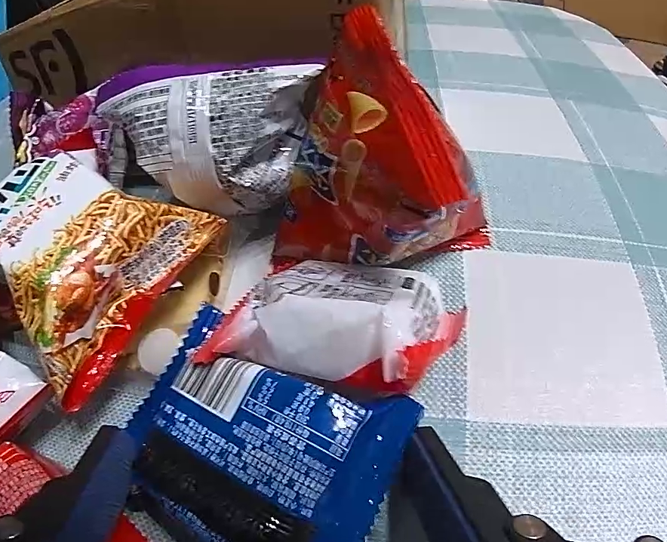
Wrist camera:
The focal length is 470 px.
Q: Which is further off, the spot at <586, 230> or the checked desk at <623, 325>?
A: the spot at <586, 230>
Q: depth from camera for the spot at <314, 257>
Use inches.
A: about 7.2 inches
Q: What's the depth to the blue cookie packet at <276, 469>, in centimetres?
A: about 11.0 centimetres
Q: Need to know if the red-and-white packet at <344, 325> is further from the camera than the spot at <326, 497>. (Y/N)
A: Y
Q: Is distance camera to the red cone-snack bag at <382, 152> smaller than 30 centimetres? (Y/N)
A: Y
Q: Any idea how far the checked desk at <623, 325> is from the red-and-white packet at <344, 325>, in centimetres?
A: about 12.8 centimetres
